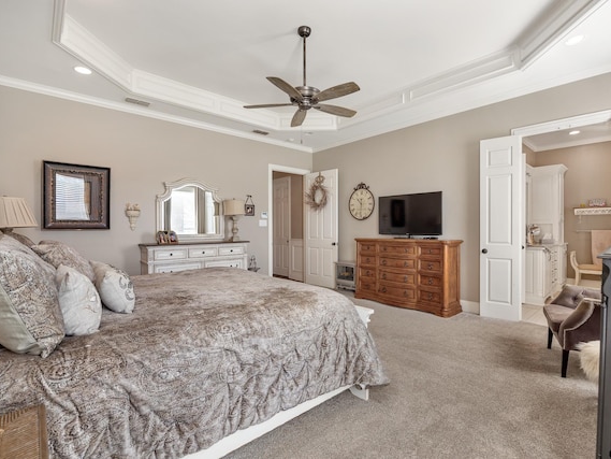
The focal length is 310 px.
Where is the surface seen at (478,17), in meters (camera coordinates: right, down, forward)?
(1.53, -1.87, 2.67)

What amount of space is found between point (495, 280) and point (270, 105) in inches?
134

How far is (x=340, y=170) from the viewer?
5920 mm

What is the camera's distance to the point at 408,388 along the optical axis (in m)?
2.24

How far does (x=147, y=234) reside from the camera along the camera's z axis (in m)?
4.44

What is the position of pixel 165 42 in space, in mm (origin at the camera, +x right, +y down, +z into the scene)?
(-1395, -1880, 3176)

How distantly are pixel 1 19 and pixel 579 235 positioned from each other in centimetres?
865

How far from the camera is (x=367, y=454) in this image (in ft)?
5.33

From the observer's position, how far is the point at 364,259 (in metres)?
4.99

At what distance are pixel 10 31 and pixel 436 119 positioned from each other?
4.72m

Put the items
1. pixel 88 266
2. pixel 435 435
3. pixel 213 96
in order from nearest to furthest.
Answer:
pixel 435 435 → pixel 88 266 → pixel 213 96

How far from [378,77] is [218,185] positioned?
291 cm

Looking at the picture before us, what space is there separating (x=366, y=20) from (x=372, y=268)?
331 centimetres

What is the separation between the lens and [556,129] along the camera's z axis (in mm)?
3434

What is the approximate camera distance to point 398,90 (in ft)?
13.6

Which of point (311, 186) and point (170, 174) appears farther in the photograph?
point (311, 186)

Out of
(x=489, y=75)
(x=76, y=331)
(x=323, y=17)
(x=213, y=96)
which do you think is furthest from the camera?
(x=213, y=96)

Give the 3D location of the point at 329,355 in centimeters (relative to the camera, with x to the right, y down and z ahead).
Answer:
(15, 77, 189)

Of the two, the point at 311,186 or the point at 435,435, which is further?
the point at 311,186

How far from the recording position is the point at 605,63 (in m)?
3.02

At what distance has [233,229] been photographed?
16.6ft

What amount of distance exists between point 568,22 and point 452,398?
3.09 metres

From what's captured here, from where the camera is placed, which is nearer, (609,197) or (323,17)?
(323,17)
